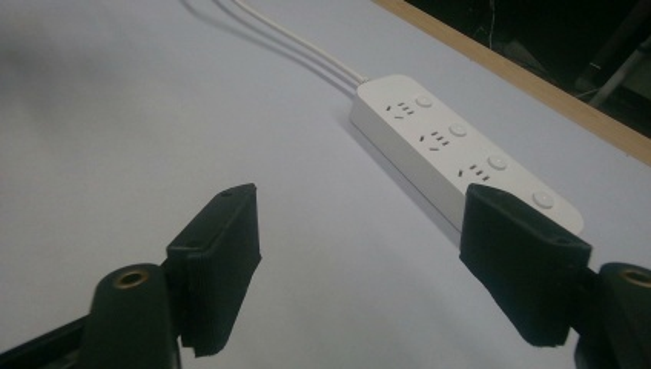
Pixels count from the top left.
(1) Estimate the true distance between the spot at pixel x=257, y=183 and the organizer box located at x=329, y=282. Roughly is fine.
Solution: no organizer box in view
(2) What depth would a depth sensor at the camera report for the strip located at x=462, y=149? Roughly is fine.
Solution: approx. 10in
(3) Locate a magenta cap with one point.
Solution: not in frame
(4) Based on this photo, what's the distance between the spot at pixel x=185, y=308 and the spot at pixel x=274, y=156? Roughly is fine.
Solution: approx. 8in
